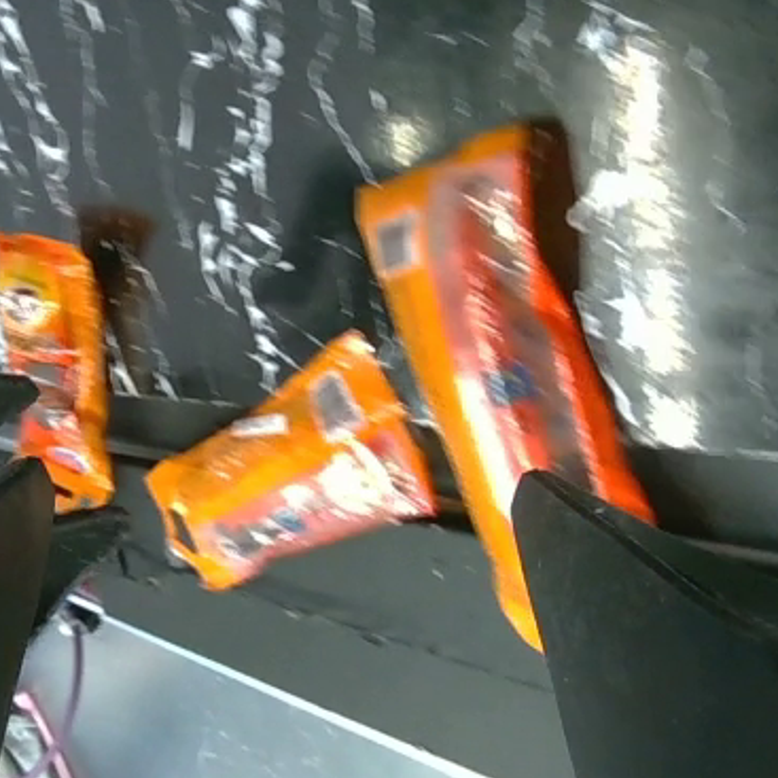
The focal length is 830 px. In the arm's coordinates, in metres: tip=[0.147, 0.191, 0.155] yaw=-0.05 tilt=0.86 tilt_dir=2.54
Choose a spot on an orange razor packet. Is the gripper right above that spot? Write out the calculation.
Orange razor packet: pixel (484, 323)
Spot straight below the gripper: (624, 286)
Offset right in the picture ≈ -0.029 m
Offset up in the picture ≈ -0.011 m
Picture right, in the arm's axes = (cos(yaw), sin(yaw)) = (cos(-0.05), sin(-0.05)) = (0.999, -0.050)
Picture up, in the arm's axes = (-sin(yaw), cos(yaw)) = (0.050, 0.999)
Move = offset right * picture right + offset up * picture up = -0.029 * (0.999, -0.050) + (-0.011) * (0.050, 0.999) = (-0.030, -0.010) m
New position = tip + move = (0.147, 0.191) + (-0.030, -0.010) = (0.117, 0.181) m
Distance to move = sqrt((-0.030)^2 + (-0.010)^2) = 0.032 m
Lined up (within 0.02 m)? 0.032 >= 0.02, so no
